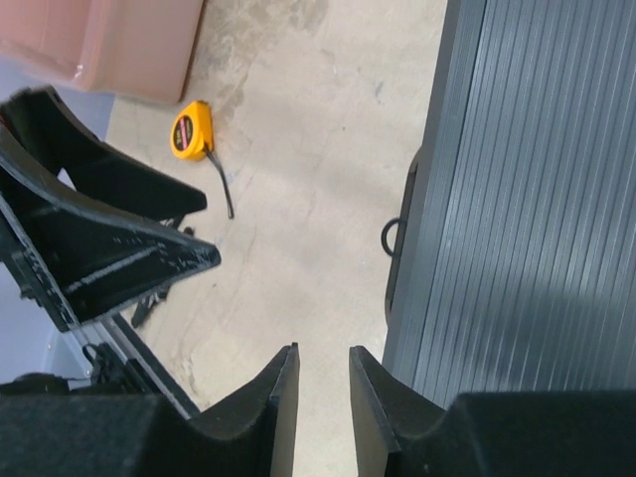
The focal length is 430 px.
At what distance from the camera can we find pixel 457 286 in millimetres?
186

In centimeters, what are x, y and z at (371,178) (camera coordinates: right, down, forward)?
(4.2, -4.7, 34.0)

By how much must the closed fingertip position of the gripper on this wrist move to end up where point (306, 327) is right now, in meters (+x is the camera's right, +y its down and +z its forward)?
(-0.012, 0.040, 0.232)

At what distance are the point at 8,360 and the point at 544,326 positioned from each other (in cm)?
86.4

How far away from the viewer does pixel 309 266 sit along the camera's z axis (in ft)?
1.244

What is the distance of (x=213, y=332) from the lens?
18.43 inches

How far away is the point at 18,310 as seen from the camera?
2.368ft

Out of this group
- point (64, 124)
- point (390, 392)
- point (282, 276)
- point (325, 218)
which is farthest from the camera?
point (282, 276)

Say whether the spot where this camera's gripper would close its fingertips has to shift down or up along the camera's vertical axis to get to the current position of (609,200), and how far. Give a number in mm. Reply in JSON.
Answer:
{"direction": "up", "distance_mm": 52}

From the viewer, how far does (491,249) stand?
0.178m

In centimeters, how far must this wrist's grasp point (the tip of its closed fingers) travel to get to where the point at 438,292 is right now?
7.1

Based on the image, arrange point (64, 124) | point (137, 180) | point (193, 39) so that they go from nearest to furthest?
point (64, 124)
point (137, 180)
point (193, 39)

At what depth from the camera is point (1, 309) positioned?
703mm

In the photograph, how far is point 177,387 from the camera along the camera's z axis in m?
0.508

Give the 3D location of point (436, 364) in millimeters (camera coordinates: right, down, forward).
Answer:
(53, 56, 191)

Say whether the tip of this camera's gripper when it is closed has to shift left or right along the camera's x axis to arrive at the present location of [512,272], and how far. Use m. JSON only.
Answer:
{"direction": "right", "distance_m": 0.077}

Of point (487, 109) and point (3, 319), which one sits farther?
point (3, 319)

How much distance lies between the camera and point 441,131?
0.647 feet

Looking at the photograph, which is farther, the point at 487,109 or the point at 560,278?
the point at 487,109

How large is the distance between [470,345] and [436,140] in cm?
9.3

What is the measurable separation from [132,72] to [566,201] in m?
0.452

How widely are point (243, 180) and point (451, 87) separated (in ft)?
0.939

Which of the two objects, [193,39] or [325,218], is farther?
[193,39]

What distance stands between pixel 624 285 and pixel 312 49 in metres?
0.328

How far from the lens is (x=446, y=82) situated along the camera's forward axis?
19.7 cm

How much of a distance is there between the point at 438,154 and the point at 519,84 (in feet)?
0.141

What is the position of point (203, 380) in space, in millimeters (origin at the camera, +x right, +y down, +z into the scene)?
(-126, 156, 475)
